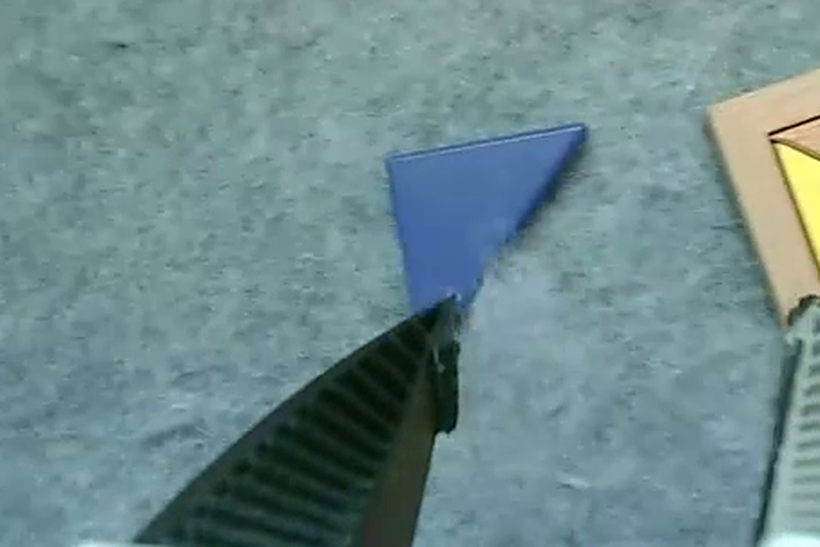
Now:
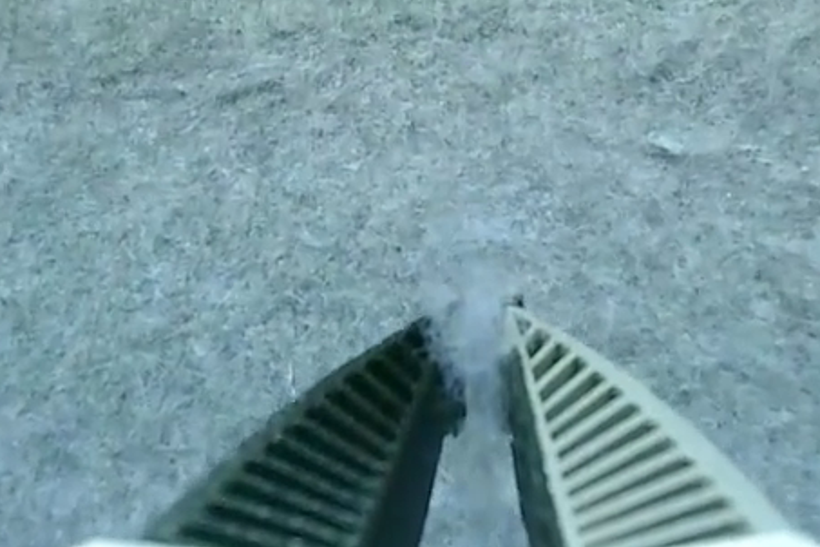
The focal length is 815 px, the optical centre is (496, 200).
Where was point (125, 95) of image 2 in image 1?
[46, 448]
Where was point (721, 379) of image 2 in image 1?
out of view
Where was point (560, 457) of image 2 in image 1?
on the gripper
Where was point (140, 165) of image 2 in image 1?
[82, 518]
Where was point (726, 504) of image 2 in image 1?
on the gripper
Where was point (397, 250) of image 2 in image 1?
out of view
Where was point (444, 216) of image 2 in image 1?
out of view
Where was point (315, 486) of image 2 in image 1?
on the gripper
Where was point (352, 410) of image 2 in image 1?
on the gripper
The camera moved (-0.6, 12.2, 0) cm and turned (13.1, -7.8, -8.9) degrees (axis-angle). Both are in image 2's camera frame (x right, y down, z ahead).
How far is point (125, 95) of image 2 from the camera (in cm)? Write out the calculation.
In image 1: (46, 448)
Lens distortion: small
Without the rotation = (46, 448) rotated by (-13.1, 7.8, 8.9) degrees = (102, 575)
Disparity in y = 575 - 95 = 480 px
Pixels from centre = 575 - 200 = 375 px
Depth = (focal length · move down - pixels from centre · move ahead) / disparity = (815 · 12.2 - 375 · 0) / 480 = (9943 - 0) / 480 = 9943 / 480 = 20.7 cm
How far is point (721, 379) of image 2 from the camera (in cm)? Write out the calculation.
In image 1: out of view, so can't triangulate
Depth ≈ 15.4 cm
